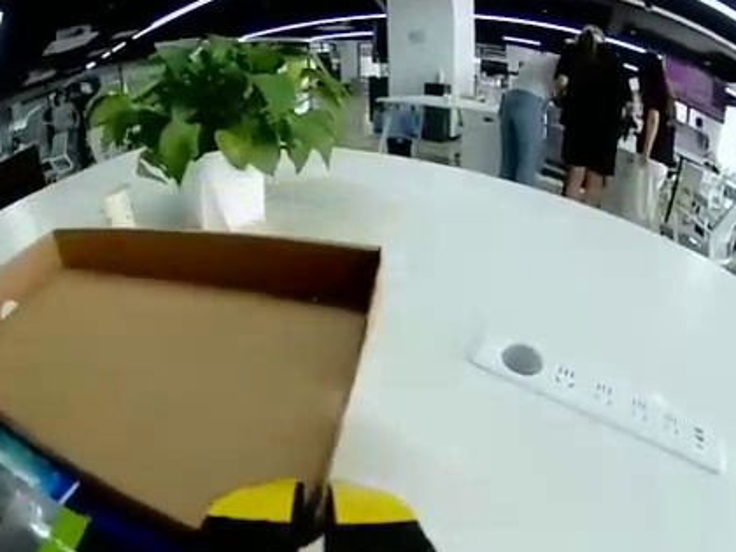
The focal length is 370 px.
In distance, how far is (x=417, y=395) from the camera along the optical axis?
277mm

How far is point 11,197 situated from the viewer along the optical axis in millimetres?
1476

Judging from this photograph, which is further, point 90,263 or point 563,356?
point 563,356

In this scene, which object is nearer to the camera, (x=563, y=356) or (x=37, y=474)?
(x=37, y=474)

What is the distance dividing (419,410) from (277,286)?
5.58 inches

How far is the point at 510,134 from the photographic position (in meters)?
2.323

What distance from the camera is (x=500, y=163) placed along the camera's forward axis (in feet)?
8.641

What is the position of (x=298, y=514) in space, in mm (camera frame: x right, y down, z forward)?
(-17, 64, 83)

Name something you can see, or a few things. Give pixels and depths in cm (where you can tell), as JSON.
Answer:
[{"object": "green-grey pouch", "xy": [14, 551]}, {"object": "lid", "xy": [172, 382], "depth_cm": 15.8}, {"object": "white power strip", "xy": [600, 402], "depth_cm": 26.7}]

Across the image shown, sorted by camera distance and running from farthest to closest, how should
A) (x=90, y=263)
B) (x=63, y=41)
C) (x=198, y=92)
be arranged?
(x=63, y=41) → (x=198, y=92) → (x=90, y=263)

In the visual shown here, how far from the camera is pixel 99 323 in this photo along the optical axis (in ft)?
0.620

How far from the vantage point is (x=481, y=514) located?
0.190 meters

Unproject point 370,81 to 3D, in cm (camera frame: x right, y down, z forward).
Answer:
(13.4, -291.9, 500.2)

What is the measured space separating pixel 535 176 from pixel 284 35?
5.072m

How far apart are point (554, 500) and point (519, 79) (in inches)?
102.57

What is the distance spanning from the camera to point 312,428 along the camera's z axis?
0.473 feet

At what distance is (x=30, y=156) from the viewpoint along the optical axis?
5.430 ft

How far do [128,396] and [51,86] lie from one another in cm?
648.0
